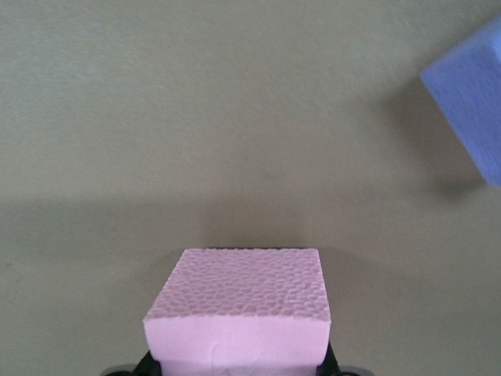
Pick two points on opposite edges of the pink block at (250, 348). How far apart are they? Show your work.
True span ~ 5.6 cm
Edges: (149, 348), (326, 348)
Span in pixels = 326 - 149 = 177 px
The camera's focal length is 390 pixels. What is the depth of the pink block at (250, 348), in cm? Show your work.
Distance = focal length * true span / span in pixels = 390 * 5.6 / 177 = 12.3 cm
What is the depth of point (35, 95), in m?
0.173
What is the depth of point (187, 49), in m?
0.166
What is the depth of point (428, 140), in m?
0.170
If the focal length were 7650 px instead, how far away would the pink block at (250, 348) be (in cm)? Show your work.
Distance = focal length * true span / span in pixels = 7650 * 5.6 / 177 = 242.0 cm
